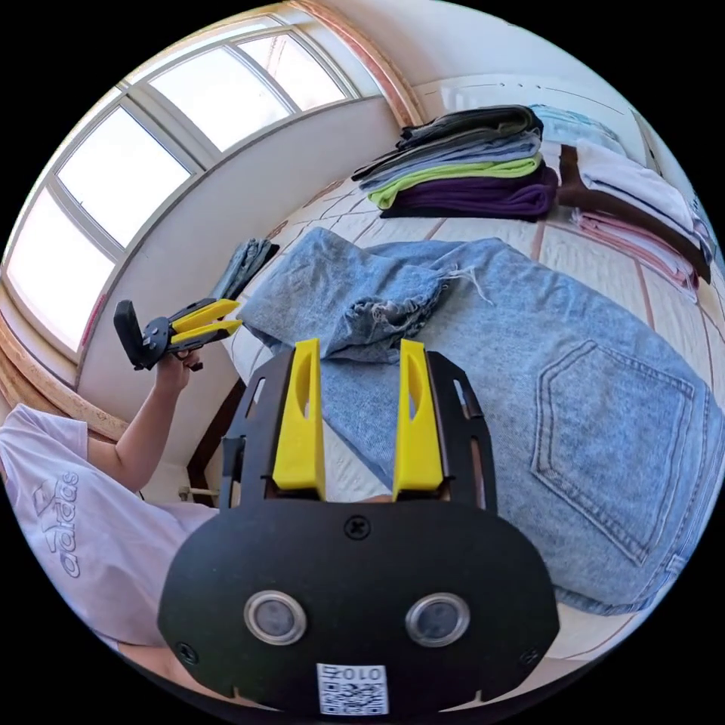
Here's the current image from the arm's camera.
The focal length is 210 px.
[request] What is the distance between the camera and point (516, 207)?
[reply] Point (516, 207) has a depth from the camera of 0.257 metres.
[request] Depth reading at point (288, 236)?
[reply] Measured from the camera, point (288, 236) is 0.757 metres away.
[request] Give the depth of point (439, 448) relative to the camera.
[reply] Looking through the camera, point (439, 448) is about 0.068 metres away.
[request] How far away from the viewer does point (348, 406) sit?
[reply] The camera is separated from point (348, 406) by 0.227 metres.
